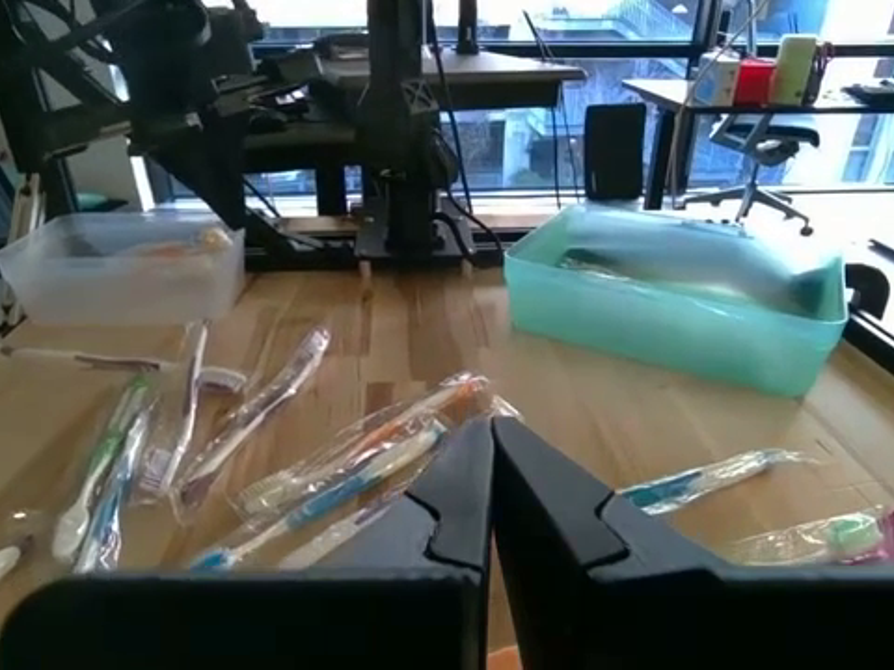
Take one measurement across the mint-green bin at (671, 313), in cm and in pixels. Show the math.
Real size ≈ 25.4 cm
Edges: (511, 249), (841, 329)
Size in pixels = √((841 − 511)² + (329 − 249)²) = 340 px
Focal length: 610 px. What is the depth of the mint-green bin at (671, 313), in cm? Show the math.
Distance = focal length × real size / size in pixels = 610 × 25.4 / 340 = 45.6 cm
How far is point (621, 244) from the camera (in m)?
0.636
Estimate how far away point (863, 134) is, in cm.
343.5
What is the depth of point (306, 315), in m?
0.553
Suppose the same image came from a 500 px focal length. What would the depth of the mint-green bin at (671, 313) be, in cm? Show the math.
Distance = focal length × real size / size in pixels = 500 × 25.4 / 340 = 37.4 cm
